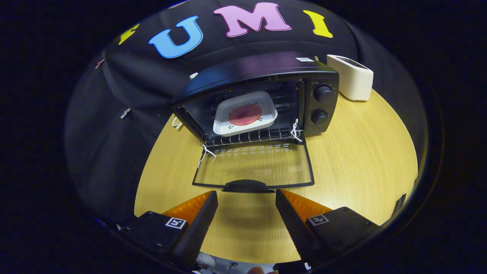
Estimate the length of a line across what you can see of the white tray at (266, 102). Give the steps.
Physical size ≈ 16.1 cm
Edge pixels: (213, 121), (275, 105)
Size in pixels = sqrt((275 - 213)^2 + (121 - 105)^2) = 64 px
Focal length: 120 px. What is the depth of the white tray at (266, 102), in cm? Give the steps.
Depth = focal length * physical size / size in pixels = 120 * 16.1 / 64 = 30.2 cm
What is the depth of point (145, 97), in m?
0.611
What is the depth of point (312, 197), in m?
0.217
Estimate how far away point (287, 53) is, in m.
0.255
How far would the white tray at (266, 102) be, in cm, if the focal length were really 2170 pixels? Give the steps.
Depth = focal length * physical size / size in pixels = 2170 * 16.1 / 64 = 545.9 cm
